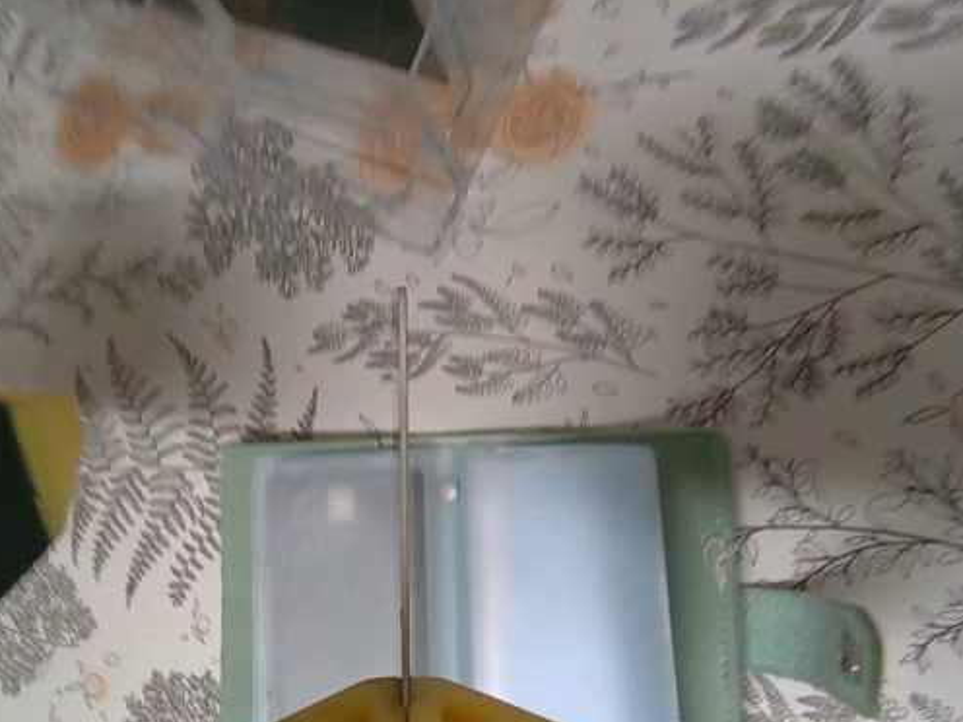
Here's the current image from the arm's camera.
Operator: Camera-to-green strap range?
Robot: 184 millimeters.
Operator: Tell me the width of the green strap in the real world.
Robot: 21 millimeters.
